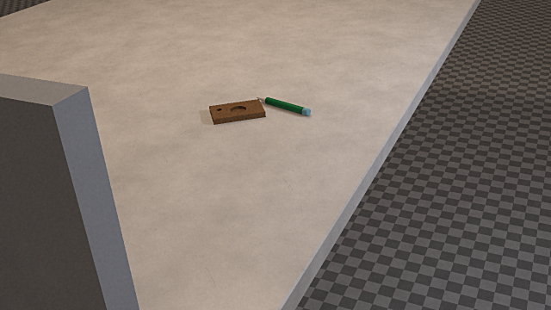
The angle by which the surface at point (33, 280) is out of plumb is 0°.
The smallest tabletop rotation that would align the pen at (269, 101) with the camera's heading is 48°.
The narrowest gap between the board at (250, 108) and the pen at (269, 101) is 0.005 m.
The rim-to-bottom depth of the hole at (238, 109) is 0.005 m.
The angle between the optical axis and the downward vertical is 61°.
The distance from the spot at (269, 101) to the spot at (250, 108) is 0.036 m.
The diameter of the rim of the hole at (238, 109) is 0.025 m.
